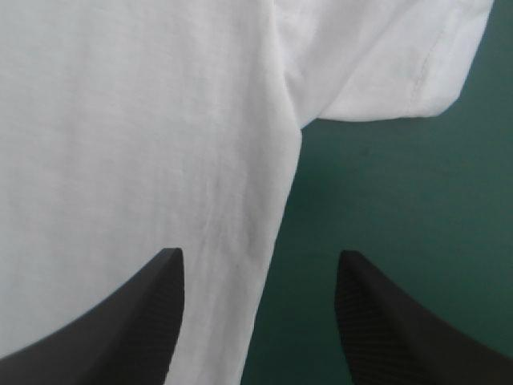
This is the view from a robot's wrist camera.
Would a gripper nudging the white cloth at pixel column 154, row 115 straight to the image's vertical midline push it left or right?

right

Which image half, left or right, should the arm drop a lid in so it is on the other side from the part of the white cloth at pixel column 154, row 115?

right

